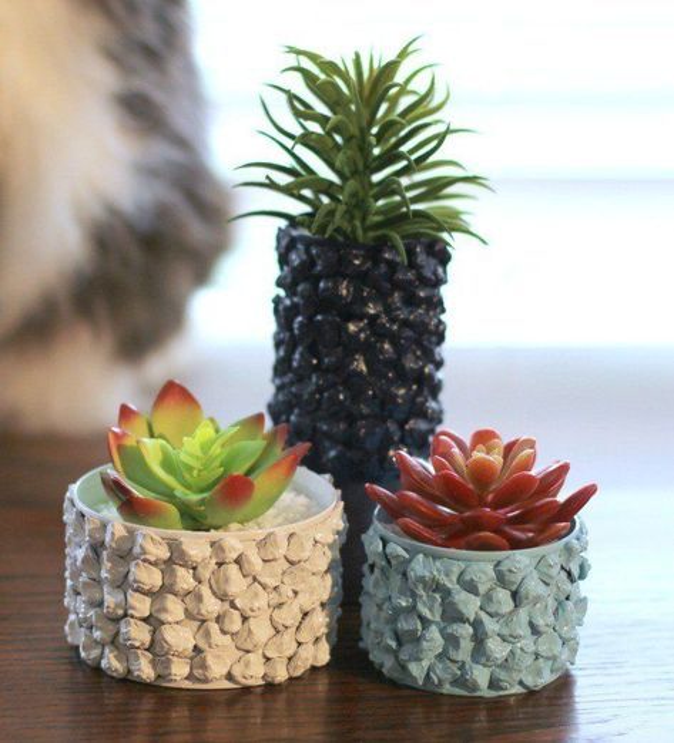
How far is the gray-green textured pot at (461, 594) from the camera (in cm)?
89.4
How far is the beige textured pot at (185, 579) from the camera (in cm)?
89.8
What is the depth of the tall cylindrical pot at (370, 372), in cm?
96.7
